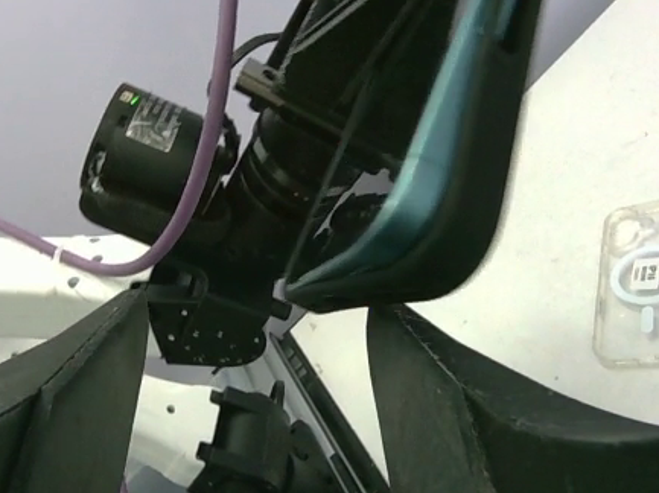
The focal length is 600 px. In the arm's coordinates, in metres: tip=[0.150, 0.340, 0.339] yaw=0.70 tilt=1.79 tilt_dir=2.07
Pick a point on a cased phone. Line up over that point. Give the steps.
Cased phone: pixel (463, 114)
Going straight down, the gripper lands: below the picture
Error right in the picture ≈ 0.066 m
Error up in the picture ≈ -0.019 m, ignoring height (the point only appears above the landing spot because of the viewpoint)
Picture right, in the arm's axes = (cos(yaw), sin(yaw)) = (cos(0.70), sin(0.70)) = (0.765, 0.644)
Picture up, in the arm's axes = (-sin(yaw), cos(yaw)) = (-0.644, 0.765)
Move = error right * picture right + error up * picture up = 0.066 * (0.765, 0.644) + (-0.019) * (-0.644, 0.765) = (0.063, 0.028) m
Goal = tip + move = (0.150, 0.340) + (0.063, 0.028) = (0.213, 0.368) m
Length of the move = sqrt(0.063^2 + 0.028^2) = 0.069 m
Lined up before the move (within 0.02 m)? 0.069 >= 0.02, so no
